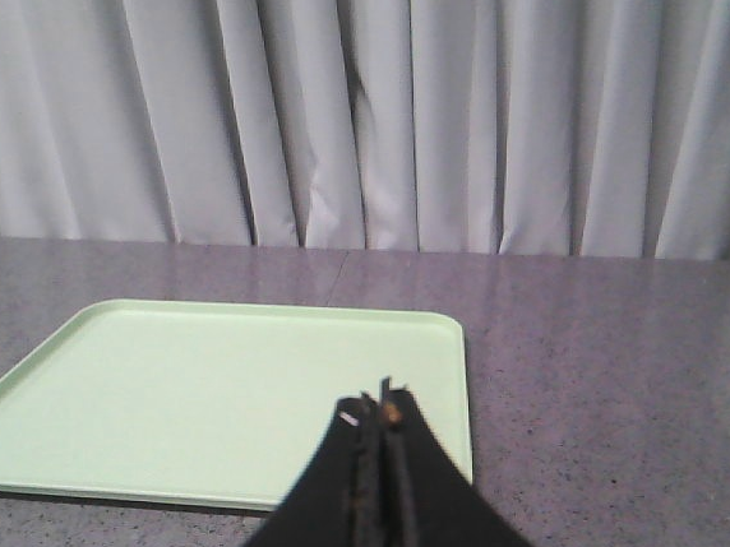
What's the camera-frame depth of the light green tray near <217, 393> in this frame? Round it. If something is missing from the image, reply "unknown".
~20 inches.
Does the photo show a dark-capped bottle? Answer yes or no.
No.
